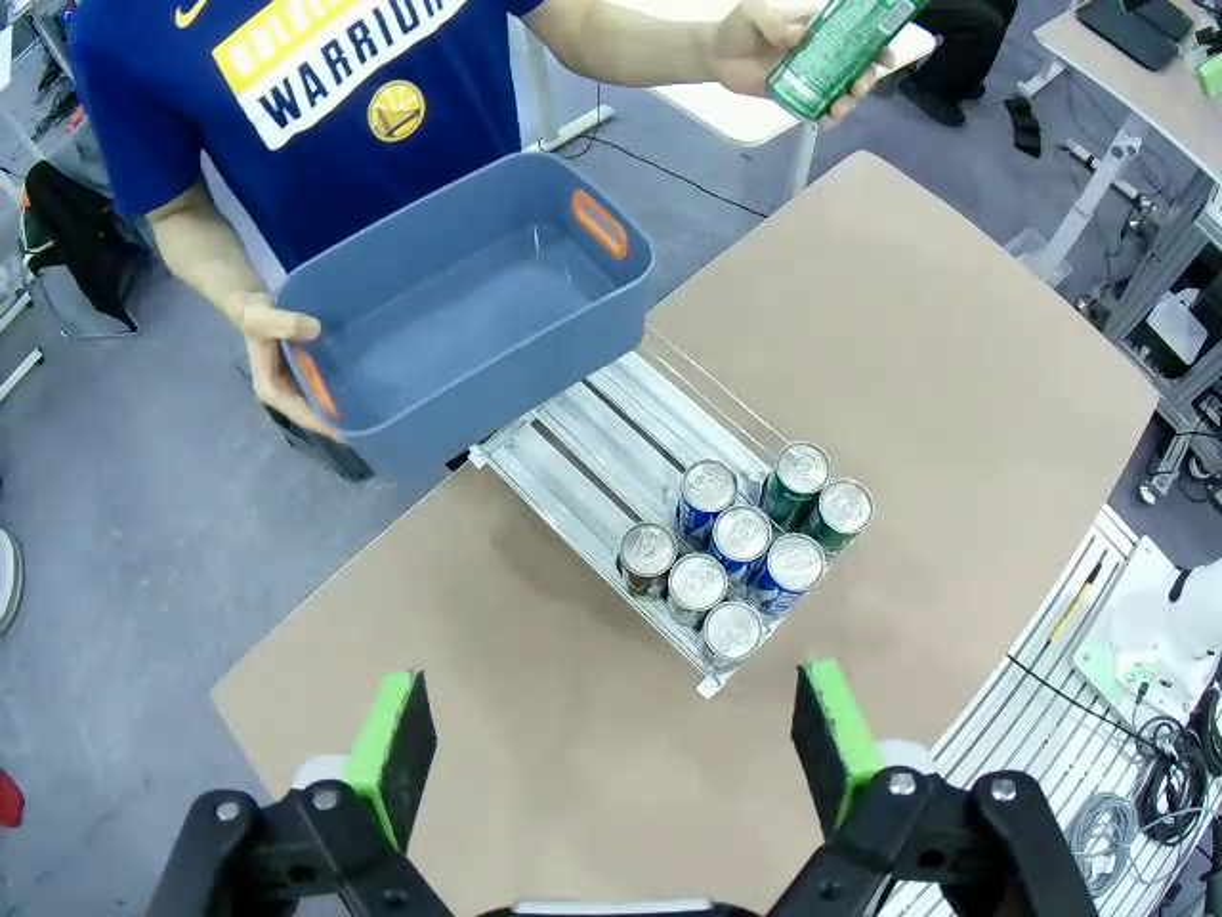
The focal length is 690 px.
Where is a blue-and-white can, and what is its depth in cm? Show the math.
Position in the image: (791, 572)
Opposite edges: (767, 556), (803, 593)
Size in the image = √((803 − 767)² + (593 − 556)²) = 52 px
Actual size ≈ 4.6 cm
Depth = focal length × actual size / size in the image = 690 × 4.6 / 52 = 61.0 cm
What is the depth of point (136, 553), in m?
1.687
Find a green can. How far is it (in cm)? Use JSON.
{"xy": [842, 511], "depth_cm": 59.4}
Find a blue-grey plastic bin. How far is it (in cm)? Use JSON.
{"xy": [489, 295], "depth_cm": 64.0}
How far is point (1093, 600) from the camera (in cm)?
80.3
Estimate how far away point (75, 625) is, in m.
1.601
